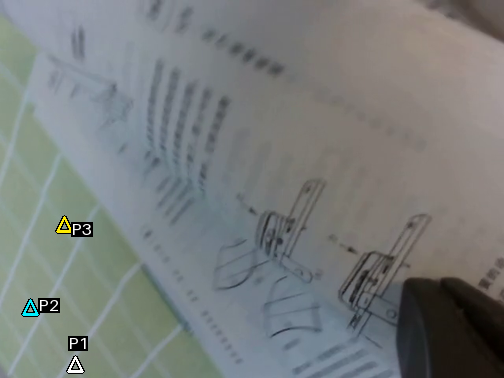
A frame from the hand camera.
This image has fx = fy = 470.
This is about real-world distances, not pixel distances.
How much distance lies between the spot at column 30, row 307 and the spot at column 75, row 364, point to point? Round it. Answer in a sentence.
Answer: It comes to 6 centimeters.
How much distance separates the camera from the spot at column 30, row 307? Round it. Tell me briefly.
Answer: About 37 centimeters.
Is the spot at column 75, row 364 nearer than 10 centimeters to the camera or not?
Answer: No
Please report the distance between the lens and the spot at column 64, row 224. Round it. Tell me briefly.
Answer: About 32 centimeters.
